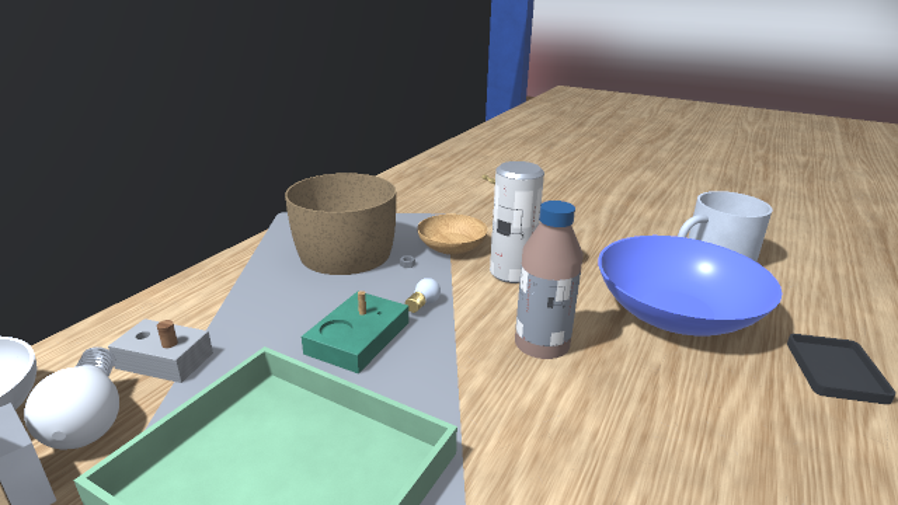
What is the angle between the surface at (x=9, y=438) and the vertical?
90°

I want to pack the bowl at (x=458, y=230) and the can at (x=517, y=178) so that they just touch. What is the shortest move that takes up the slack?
2.7 cm

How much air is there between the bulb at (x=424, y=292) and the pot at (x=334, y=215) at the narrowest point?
8.0 cm

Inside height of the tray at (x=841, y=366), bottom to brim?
0.8 cm

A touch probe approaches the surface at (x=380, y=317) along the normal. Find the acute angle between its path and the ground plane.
90°

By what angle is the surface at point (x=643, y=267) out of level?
44°

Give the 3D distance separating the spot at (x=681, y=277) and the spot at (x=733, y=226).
8.9 cm

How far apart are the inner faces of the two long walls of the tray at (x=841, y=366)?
5.8 cm

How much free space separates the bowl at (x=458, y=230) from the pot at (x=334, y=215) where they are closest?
2.9 cm

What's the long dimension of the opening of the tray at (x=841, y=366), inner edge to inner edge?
7.7 cm

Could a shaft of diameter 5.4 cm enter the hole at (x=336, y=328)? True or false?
false

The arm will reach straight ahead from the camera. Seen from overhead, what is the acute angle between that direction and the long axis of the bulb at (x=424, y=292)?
27°

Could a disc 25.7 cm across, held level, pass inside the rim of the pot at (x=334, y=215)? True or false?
false

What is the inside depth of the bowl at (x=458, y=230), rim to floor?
2.1 cm

